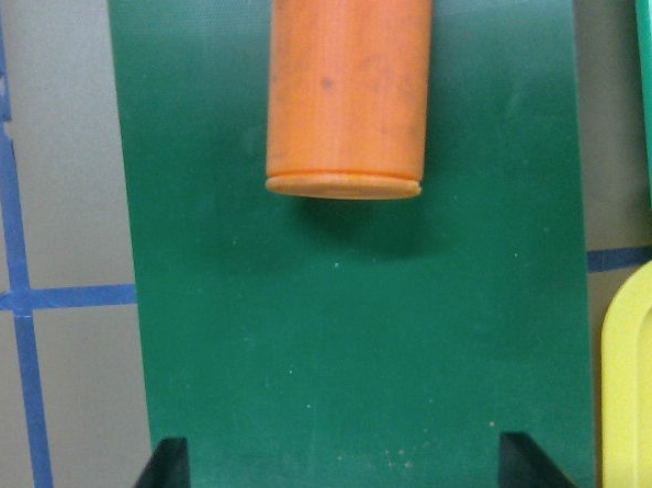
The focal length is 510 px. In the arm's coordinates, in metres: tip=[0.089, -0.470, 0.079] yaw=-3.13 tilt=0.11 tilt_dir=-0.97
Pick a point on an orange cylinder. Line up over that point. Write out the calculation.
Orange cylinder: at (350, 59)
Going straight down, the gripper lands at: (340, 432)
Error right in the image ≈ 0.004 m
Error up in the image ≈ 0.111 m
Image right, in the arm's axes = (cos(yaw), sin(yaw)) = (cos(-3.13), sin(-3.13)) = (-1.000, -0.012)
Image up, in the arm's axes = (-sin(yaw), cos(yaw)) = (0.012, -1.000)
Move = error right × image right + error up × image up = 0.004 × (-1.000, -0.012) + 0.111 × (0.012, -1.000) = (-0.003, -0.111) m
New position = tip + move = (0.089, -0.470) + (-0.003, -0.111) = (0.086, -0.581) m
Distance to move = √((-0.003)² + (-0.111)²) = 0.111 m
Lined up to begin with (within 0.02 m)? 0.111 ≥ 0.02, so no
